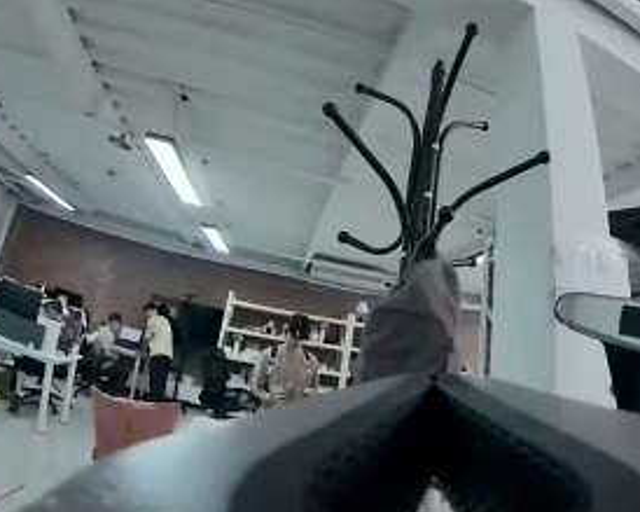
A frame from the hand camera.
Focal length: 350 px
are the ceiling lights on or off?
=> The ceiling lights are on.
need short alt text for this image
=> Tilted wrist-camera view of a busy office
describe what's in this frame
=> A tilted, low view of an office with a black coat stand holding a greyish garment, dark gripper parts in the foreground, and people, desks and white shelves in the background.
Going by depth from the camera, is the point at [321, 150] the nearer one relative to the point at [370, 129]? Yes or no?
=> No
If I'm looking through this camera, how far away is the point at [381, 115]?
=> 7 feet
Assess if the coat stand @ [428, 136] is at a larger distance from the camera than the point @ [412, 319]. Yes or no?
=> Yes
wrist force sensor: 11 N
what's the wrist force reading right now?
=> The wrist force sensor reads 11 N.
